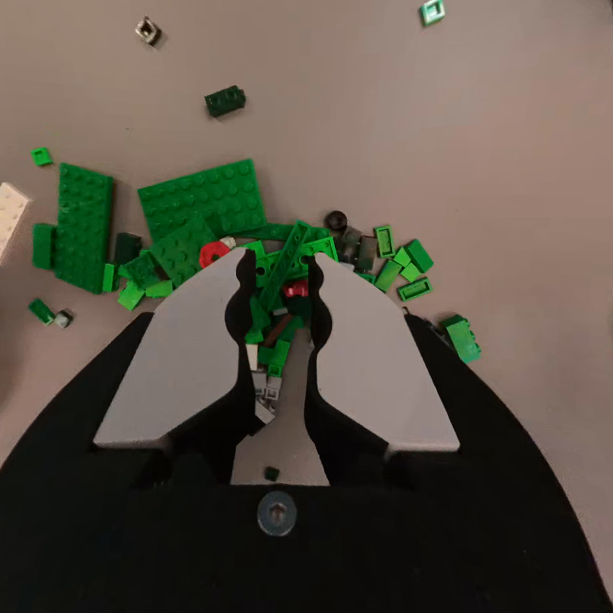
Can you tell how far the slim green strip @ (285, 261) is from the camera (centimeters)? 16.7
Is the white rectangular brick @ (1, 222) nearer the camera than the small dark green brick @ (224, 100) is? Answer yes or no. no
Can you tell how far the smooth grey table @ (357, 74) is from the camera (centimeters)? 14.8
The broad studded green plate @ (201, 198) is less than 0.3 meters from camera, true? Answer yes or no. yes
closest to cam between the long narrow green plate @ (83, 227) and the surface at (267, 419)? long narrow green plate @ (83, 227)
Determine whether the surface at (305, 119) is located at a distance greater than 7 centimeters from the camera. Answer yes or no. yes
